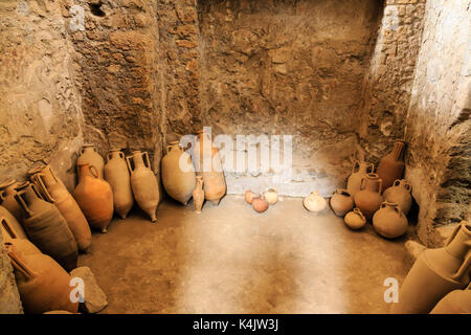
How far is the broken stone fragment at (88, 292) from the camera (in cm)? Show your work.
Edges: (79, 266), (99, 312)
True size ≈ 30.4 cm
Size in the image = √((99 - 79)² + (312 - 266)²) = 50 px
Focal length ≈ 280 px
Distance = focal length × true size / size in the image = 280 × 30.4 / 50 = 170.2 cm
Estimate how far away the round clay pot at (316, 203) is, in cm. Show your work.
Edges: (302, 202), (327, 202)
True size ≈ 23.9 cm
Size in the image = 327 - 302 = 25 px
Distance = focal length × true size / size in the image = 280 × 23.9 / 25 = 267.7 cm
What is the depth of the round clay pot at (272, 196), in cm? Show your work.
Edges: (271, 188), (271, 204)
True size ≈ 16.7 cm
Size in the image = 204 - 188 = 16 px
Distance = focal length × true size / size in the image = 280 × 16.7 / 16 = 292.2 cm
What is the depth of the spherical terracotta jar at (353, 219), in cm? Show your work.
Edges: (348, 212), (361, 229)
True size ≈ 18.7 cm
Size in the image = √((361 - 348)² + (229 - 212)²) = 21 px
Distance = focal length × true size / size in the image = 280 × 18.7 / 21 = 249.3 cm
